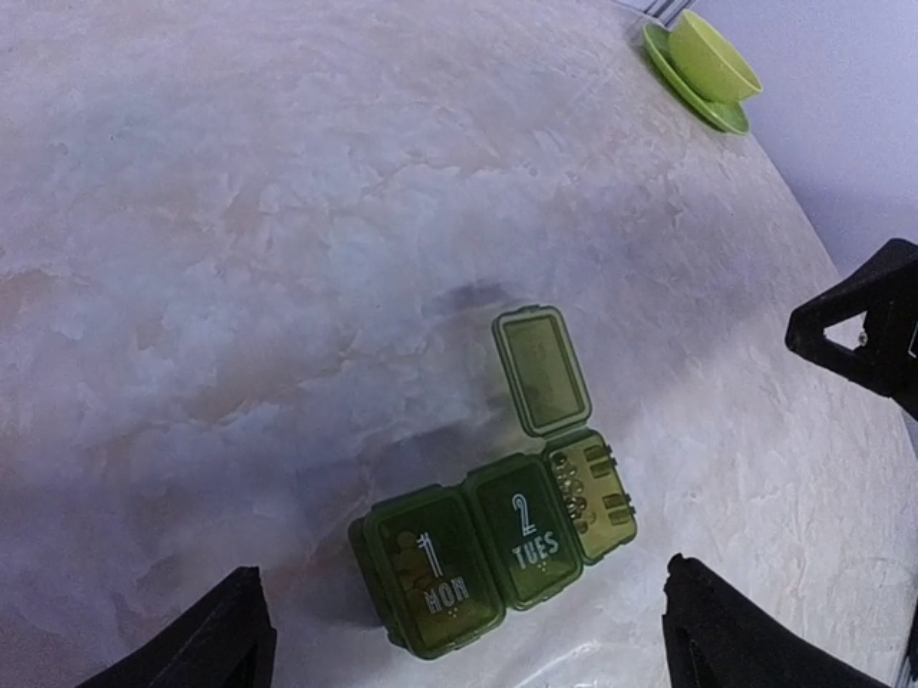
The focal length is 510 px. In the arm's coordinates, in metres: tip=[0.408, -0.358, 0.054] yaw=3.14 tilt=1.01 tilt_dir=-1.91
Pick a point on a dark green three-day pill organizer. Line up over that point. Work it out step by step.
Dark green three-day pill organizer: at (448, 555)
Where the gripper would land: (423, 594)
Offset right in the image ≈ 0.007 m
Offset up in the image ≈ 0.010 m
Image right, in the arm's axes = (cos(yaw), sin(yaw)) = (cos(3.14), sin(3.14)) = (-1.000, 0.002)
Image up, in the arm's axes = (-sin(yaw), cos(yaw)) = (-0.002, -1.000)
Move = offset right × image right + offset up × image up = 0.007 × (-1.000, 0.002) + 0.010 × (-0.002, -1.000) = (-0.007, -0.010) m
Goal = tip + move = (0.408, -0.358) + (-0.007, -0.010) = (0.401, -0.368) m
Length of the move = √((-0.007)² + (-0.010)²) = 0.012 m
Lined up before moving (within 0.02 m)? 0.012 < 0.02, so yes
